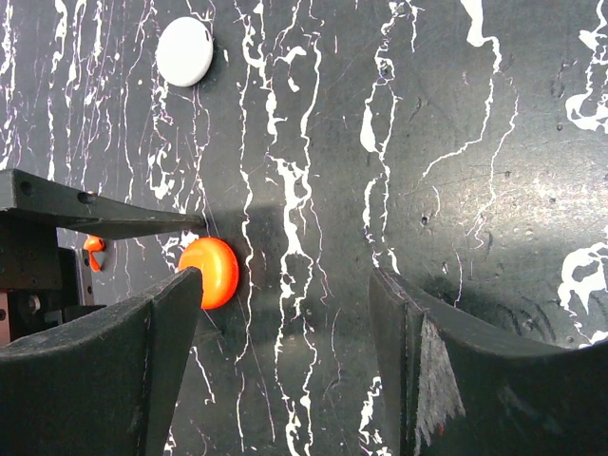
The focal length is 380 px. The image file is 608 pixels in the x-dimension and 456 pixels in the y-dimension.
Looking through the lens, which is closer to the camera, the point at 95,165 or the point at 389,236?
the point at 389,236

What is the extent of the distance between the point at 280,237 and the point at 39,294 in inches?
5.71

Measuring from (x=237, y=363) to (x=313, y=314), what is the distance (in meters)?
0.074

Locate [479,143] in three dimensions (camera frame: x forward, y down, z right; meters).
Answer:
(0.183, -0.043, 0.086)

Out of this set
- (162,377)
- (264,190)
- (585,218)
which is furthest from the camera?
(264,190)

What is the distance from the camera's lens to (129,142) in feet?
1.092

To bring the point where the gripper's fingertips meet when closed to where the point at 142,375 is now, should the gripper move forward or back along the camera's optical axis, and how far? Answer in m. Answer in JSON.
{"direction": "back", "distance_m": 0.058}

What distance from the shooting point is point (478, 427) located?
66 mm

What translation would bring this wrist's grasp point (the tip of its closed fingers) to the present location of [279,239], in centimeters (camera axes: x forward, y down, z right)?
(9.4, -1.1, -0.8)

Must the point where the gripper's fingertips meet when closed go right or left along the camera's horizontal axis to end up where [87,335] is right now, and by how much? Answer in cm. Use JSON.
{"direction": "left", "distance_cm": 3.7}

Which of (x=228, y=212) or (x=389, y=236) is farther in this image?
(x=228, y=212)

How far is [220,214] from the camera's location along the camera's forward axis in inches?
10.70

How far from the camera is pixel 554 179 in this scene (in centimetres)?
16.6

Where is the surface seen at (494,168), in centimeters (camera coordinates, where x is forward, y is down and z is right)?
(17.9, -3.0, 9.2)

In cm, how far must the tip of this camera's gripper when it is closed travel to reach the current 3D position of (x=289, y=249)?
9.0

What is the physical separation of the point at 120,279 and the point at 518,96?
12.93 inches

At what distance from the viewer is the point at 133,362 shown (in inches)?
3.39

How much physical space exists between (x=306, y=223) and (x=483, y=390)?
178 millimetres

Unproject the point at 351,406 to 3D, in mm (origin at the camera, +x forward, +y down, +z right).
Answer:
(214, 101, 27)

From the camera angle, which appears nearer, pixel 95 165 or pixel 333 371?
pixel 333 371

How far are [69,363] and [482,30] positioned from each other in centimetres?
21.4

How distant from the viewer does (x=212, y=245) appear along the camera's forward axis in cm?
25.1

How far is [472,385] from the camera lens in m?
0.064

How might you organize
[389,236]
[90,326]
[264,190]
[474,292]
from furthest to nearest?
[264,190]
[389,236]
[474,292]
[90,326]

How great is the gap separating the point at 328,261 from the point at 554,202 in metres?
0.118

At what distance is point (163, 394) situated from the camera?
105 mm

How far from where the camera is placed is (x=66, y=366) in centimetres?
6.1
